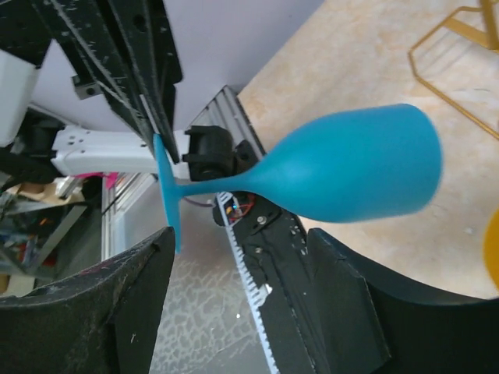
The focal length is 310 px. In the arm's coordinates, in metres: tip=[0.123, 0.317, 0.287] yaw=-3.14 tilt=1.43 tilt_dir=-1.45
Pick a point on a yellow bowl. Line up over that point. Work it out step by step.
Yellow bowl: at (491, 245)
Going straight down, the gripper lands at: (407, 301)
Error right in the image: about 0.092 m
Error up in the image: about 0.002 m
Image right, in the arm's axes = (cos(yaw), sin(yaw)) = (cos(-3.14), sin(-3.14)) = (-1.000, -0.002)
Image up, in the arm's axes = (-sin(yaw), cos(yaw)) = (0.002, -1.000)
Move = error right * image right + error up * image up = 0.092 * (-1.000, -0.002) + 0.002 * (0.002, -1.000) = (-0.092, -0.002) m
Target = tip + move = (0.123, 0.317) + (-0.092, -0.002) = (0.031, 0.315) m
Distance to move = sqrt((-0.092)^2 + (-0.002)^2) = 0.092 m
Lined up already (within 0.02 m)? 0.092 >= 0.02, so no
